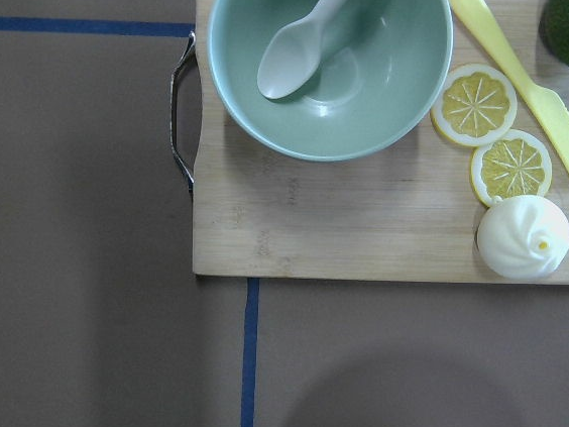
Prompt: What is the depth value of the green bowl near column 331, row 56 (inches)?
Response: 12.3

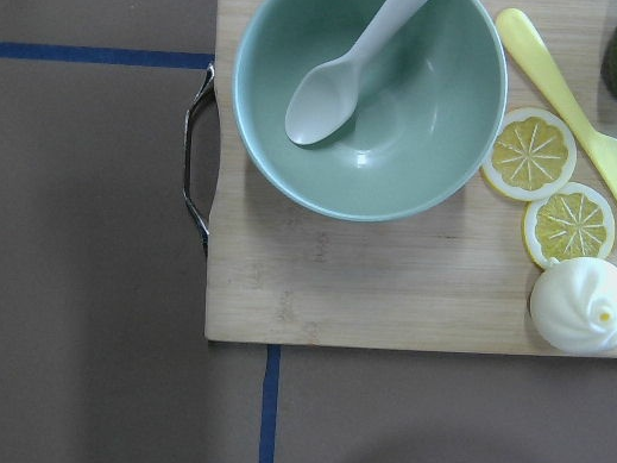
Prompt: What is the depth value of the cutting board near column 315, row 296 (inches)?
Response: 13.8

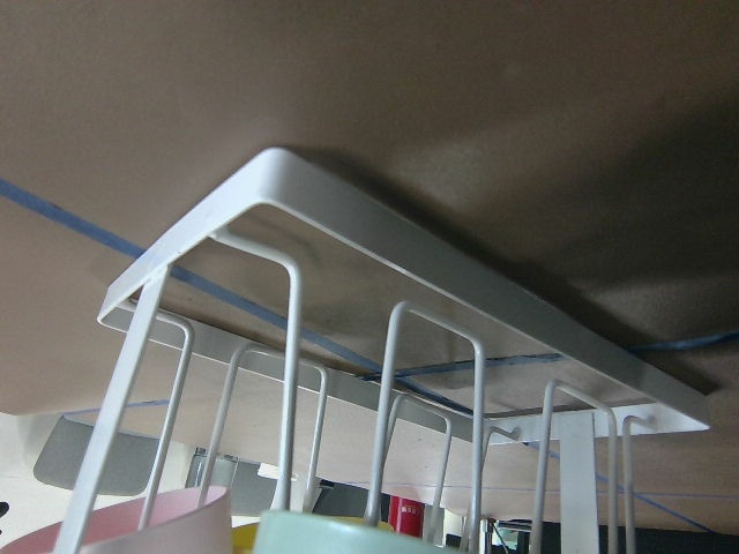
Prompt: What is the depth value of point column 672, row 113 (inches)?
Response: 3.9

